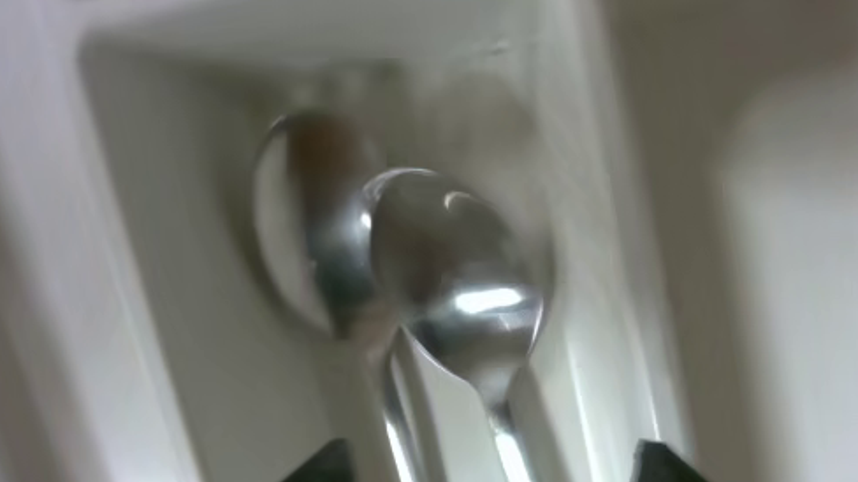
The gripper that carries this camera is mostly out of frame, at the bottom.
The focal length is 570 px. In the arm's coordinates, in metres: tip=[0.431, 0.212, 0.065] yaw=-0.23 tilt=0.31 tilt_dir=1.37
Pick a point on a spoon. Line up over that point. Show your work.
Spoon: at (459, 289)
Going straight down, the gripper lands at: (494, 361)
Offset right in the picture ≈ -0.009 m
Offset up in the picture ≈ 0.021 m
Picture right, in the arm's axes = (cos(yaw), sin(yaw)) = (cos(-0.23), sin(-0.23)) = (0.974, -0.228)
Picture up, in the arm's axes = (-sin(yaw), cos(yaw)) = (0.228, 0.974)
Move = offset right × picture right + offset up × picture up = -0.009 × (0.974, -0.228) + 0.021 × (0.228, 0.974) = (-0.004, 0.023) m
Target = tip + move = (0.431, 0.212) + (-0.004, 0.023) = (0.427, 0.235) m
Distance to move = √((-0.004)² + 0.023²) = 0.023 m
Already lined up (within 0.02 m)? 0.023 ≥ 0.02, so no
